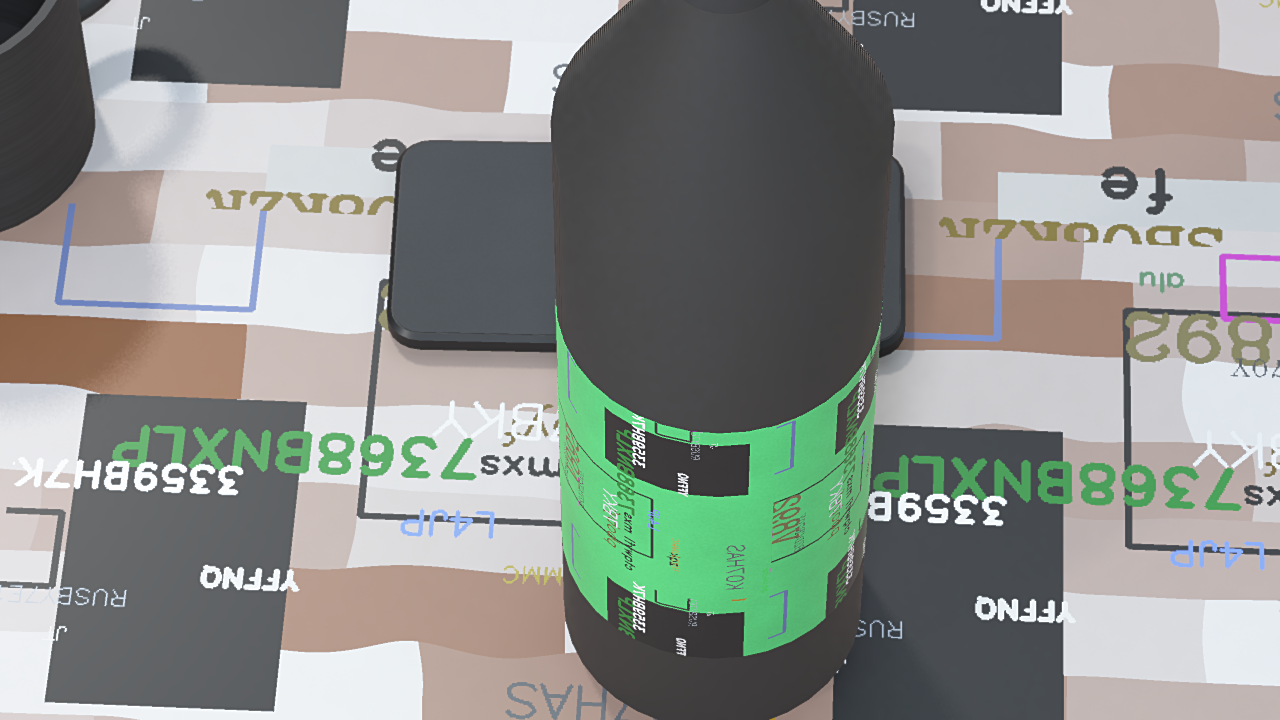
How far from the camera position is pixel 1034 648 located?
1394mm

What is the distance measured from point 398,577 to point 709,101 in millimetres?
287

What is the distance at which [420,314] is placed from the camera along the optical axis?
145.3cm

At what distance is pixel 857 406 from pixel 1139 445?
183mm

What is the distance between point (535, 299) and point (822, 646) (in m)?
0.159

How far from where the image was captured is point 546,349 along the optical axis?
1451mm

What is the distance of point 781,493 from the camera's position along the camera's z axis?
128.1 centimetres

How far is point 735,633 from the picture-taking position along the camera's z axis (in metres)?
1.335

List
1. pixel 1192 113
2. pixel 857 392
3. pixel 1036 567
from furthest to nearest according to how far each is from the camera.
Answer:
pixel 1192 113, pixel 1036 567, pixel 857 392

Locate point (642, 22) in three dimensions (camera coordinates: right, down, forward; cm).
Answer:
(0.1, -8.4, 117.5)

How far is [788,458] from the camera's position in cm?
126.9

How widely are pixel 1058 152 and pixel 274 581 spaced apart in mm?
288

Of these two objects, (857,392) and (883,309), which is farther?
(883,309)

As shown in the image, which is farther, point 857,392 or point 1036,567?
point 1036,567

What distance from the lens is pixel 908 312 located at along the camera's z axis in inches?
57.59

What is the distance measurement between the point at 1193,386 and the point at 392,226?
0.827 ft

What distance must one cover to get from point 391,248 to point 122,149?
0.097 m

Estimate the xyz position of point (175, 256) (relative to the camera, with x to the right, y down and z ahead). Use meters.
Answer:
(-0.144, -0.032, 1.475)

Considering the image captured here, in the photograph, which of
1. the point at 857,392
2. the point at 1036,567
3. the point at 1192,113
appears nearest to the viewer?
the point at 857,392

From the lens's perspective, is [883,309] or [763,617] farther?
[883,309]

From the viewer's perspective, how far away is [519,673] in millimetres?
1390

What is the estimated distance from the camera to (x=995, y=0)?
153.3 cm

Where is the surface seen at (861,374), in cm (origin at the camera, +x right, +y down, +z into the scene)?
(5.9, 0.4, 126.6)
